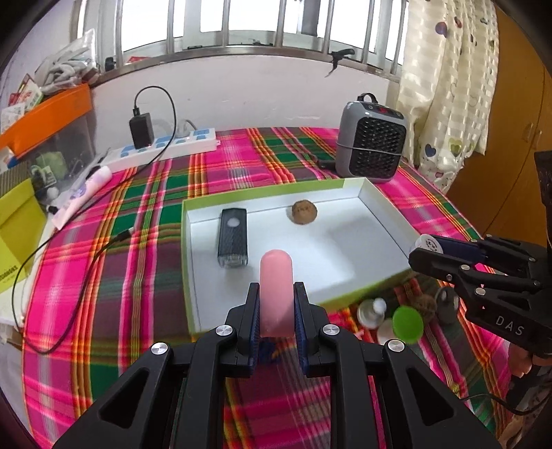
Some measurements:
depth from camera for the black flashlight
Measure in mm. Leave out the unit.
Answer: 192
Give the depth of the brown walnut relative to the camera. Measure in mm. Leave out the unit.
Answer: 231
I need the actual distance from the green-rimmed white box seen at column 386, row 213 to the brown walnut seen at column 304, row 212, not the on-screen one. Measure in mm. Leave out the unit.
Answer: 110
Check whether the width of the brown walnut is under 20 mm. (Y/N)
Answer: N
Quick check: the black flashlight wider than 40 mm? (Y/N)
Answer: N
